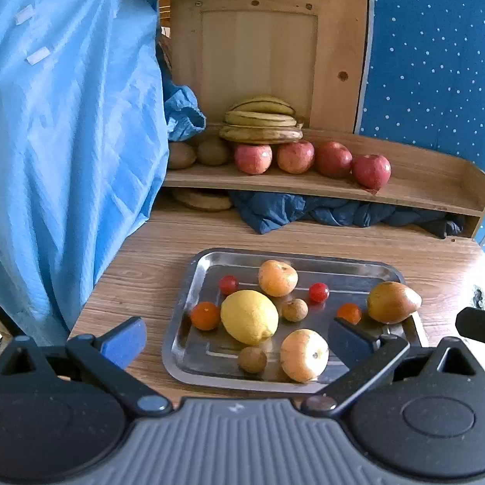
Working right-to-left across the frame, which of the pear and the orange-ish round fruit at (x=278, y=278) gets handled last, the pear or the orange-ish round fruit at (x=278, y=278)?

the orange-ish round fruit

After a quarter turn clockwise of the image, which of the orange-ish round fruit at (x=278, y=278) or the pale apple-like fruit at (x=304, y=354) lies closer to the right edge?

the orange-ish round fruit

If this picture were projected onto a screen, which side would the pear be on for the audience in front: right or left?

right

